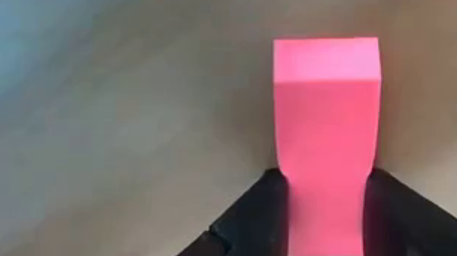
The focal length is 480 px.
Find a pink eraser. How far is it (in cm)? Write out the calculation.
Location: (328, 70)
Edge pixels: (277, 147), (375, 147)
Span in the image = 375 - 277 = 98 px
Actual span ≈ 2.0 cm
Depth = focal length * actual span / span in the image = 480 * 2.0 / 98 = 9.8 cm
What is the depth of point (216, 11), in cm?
9.6
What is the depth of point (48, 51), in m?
0.100
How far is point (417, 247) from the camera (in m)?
0.074
